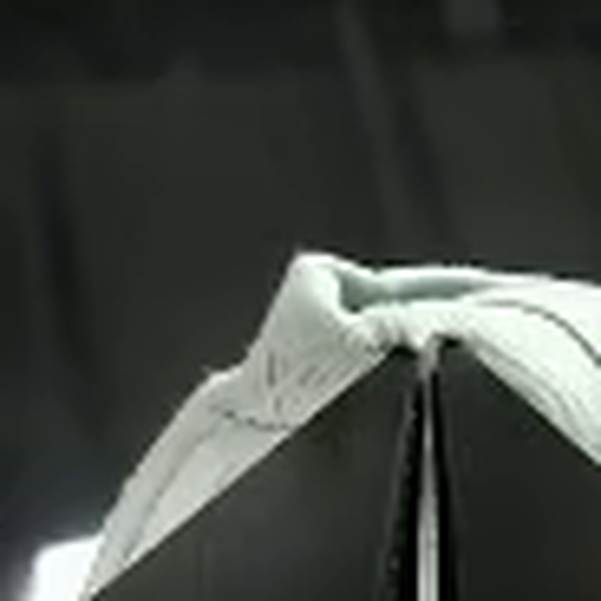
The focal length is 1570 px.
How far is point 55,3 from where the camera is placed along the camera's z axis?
73.6cm

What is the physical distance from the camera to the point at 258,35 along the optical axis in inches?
29.72

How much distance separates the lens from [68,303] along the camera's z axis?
674 millimetres

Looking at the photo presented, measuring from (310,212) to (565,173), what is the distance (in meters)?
0.134

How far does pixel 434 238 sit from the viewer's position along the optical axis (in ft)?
2.394

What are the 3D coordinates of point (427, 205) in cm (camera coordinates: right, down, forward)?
(6.0, -4.4, 73.7)

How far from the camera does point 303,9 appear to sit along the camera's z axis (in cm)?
76.7

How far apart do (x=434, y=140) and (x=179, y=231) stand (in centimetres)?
13.7

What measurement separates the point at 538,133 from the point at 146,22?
19.9 centimetres

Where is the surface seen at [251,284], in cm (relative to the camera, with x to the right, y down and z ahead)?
(-2.1, -0.7, 69.8)

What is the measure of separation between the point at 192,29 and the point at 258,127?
2.36 inches

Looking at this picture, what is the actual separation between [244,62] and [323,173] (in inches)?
2.67

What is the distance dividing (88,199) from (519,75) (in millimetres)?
231

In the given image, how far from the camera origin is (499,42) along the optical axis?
0.788 meters

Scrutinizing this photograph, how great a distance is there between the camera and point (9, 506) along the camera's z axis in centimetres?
63.5

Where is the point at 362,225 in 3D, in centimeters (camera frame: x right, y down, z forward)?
(2.9, -3.5, 72.4)

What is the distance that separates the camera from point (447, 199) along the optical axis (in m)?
0.740

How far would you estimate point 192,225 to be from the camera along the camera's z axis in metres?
0.703
